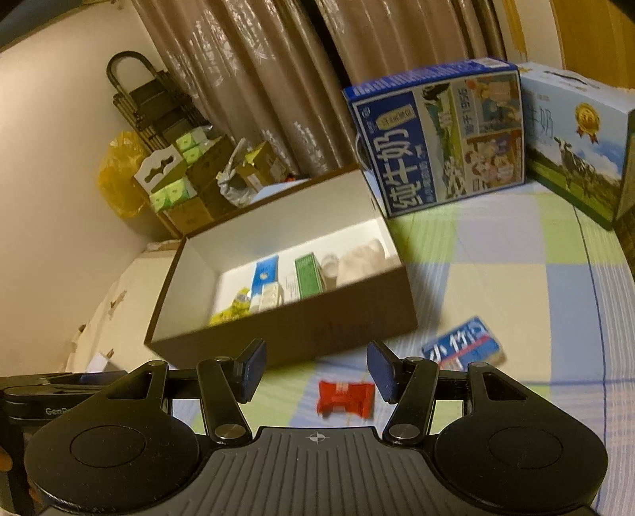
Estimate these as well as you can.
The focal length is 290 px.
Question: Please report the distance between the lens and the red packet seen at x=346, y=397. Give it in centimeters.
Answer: Depth: 31.1 cm.

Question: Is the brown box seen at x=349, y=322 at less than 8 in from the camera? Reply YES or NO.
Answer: NO.

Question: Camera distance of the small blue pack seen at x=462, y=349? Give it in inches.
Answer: The depth is 11.0 in.

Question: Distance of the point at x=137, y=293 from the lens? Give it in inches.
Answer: The depth is 52.0 in.

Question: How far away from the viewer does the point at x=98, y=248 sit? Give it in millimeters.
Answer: The depth is 1420 mm.

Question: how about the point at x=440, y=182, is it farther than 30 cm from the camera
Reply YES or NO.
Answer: YES.

